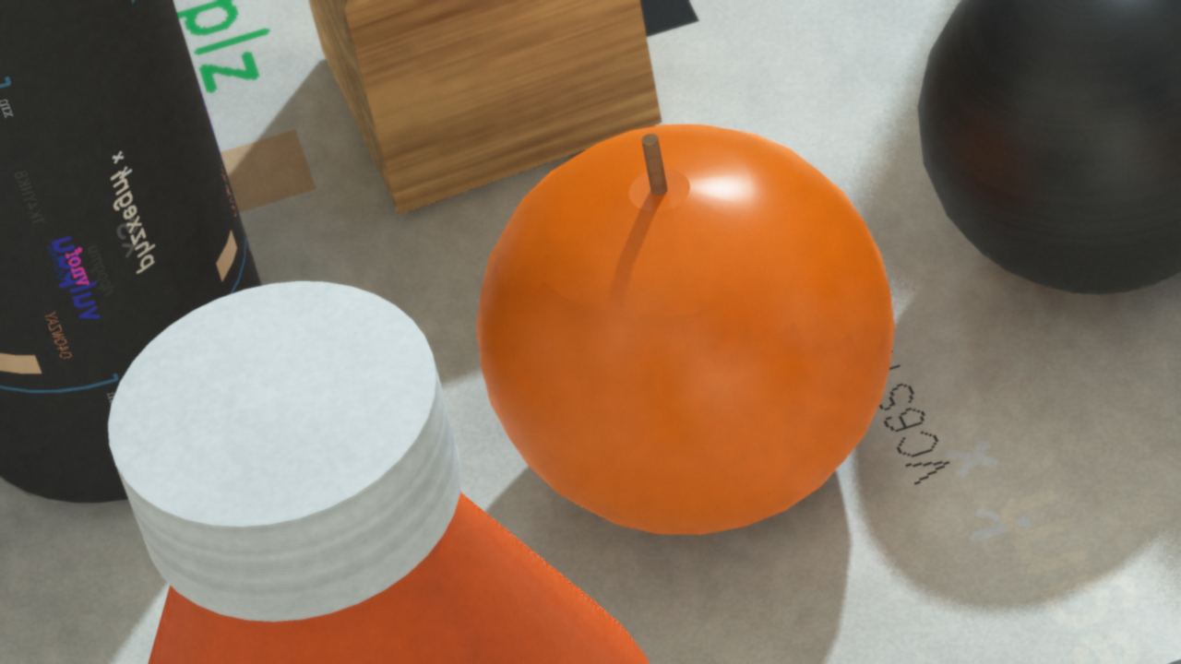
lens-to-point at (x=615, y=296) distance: 48.6 cm
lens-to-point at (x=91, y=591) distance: 53.5 cm
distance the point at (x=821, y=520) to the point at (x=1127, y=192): 6.9 cm
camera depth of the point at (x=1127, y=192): 51.0 cm
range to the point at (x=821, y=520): 52.2 cm
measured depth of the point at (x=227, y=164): 60.2 cm
